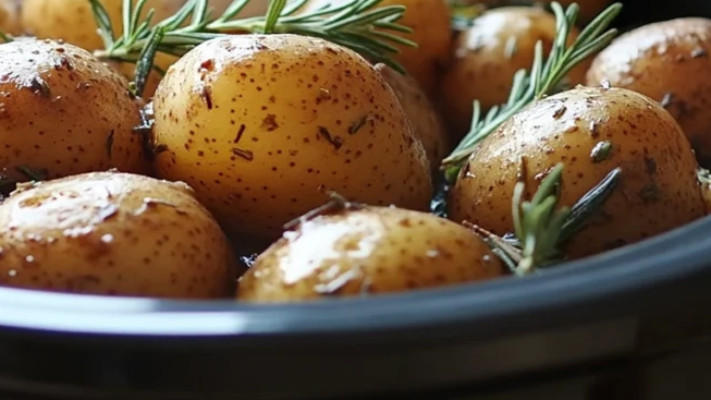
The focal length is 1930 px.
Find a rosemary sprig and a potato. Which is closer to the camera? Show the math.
Rosemary sprig: pixel (279, 17), depth ≈ 42.6 cm
Potato: pixel (284, 131), depth ≈ 38.4 cm
Comparison: 38.4 < 42.6
Closer: potato
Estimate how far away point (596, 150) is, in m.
0.386
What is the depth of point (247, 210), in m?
0.391
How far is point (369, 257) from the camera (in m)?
0.347
